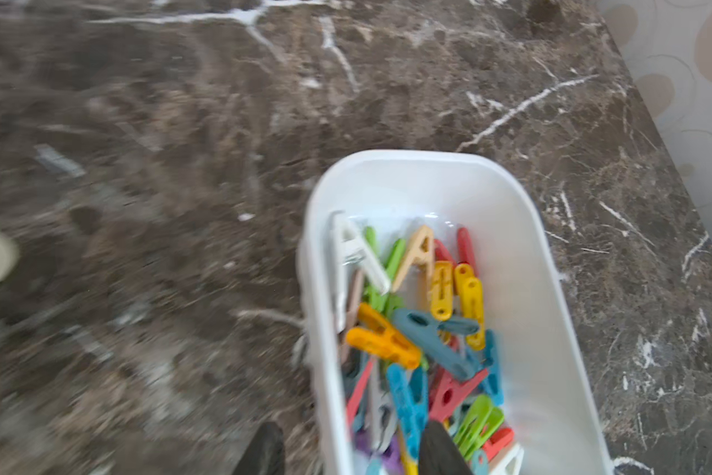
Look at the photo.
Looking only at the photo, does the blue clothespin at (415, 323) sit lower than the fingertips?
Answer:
no
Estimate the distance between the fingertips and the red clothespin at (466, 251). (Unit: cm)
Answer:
21.6 cm
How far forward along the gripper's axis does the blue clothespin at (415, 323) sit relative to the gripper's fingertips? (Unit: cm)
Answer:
12.7 cm
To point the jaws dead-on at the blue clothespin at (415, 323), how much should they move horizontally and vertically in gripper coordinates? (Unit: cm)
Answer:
4.2 cm to the right; 6.9 cm down
